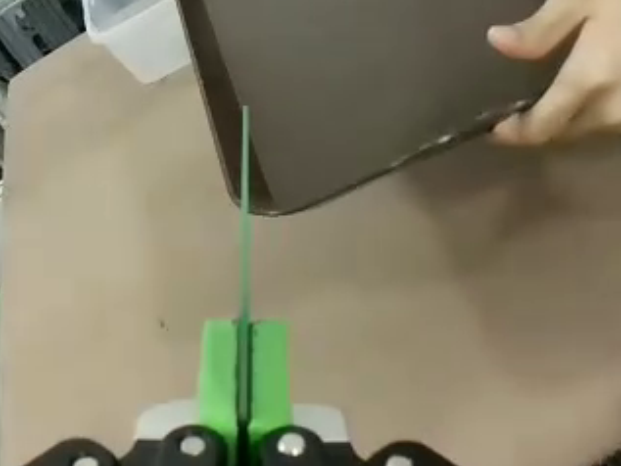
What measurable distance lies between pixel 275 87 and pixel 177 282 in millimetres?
230

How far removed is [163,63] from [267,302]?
391mm

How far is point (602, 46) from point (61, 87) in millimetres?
808

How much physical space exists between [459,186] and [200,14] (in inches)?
10.19

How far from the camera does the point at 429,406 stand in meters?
0.466

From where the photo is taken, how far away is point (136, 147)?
0.776m

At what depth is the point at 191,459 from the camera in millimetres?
116

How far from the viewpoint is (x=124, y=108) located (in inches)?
33.05

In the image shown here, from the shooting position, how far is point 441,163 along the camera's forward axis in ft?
1.939

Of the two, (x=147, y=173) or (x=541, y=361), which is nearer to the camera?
(x=541, y=361)

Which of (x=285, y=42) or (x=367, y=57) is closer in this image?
(x=367, y=57)

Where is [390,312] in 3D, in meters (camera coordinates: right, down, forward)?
(0.061, 0.060, 0.524)

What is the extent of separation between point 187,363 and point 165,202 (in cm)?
19.8

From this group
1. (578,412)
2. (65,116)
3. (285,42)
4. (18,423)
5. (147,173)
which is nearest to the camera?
(578,412)

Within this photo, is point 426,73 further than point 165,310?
No

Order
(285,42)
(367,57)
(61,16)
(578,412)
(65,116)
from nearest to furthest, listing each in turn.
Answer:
(578,412) → (367,57) → (285,42) → (65,116) → (61,16)

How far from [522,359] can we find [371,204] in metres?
0.197

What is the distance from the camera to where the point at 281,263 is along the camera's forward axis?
0.592 m

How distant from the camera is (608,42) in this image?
12.15 inches

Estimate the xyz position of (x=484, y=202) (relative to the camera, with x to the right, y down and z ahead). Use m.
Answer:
(0.139, -0.023, 0.549)

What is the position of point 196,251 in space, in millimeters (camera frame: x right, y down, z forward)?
(-103, 18, 638)

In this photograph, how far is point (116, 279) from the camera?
659mm

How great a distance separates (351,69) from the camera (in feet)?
1.496
